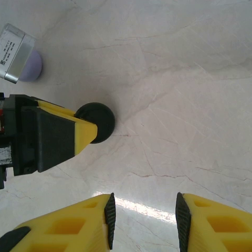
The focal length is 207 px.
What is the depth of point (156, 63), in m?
0.238
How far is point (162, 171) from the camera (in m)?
0.240
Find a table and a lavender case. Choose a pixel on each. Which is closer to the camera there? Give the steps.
Table: pixel (212, 105), depth ≈ 21.8 cm
Lavender case: pixel (30, 67), depth ≈ 28.1 cm
Compare the depths: 21.8 < 28.1
Closer to the camera: table
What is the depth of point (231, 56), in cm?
21.0
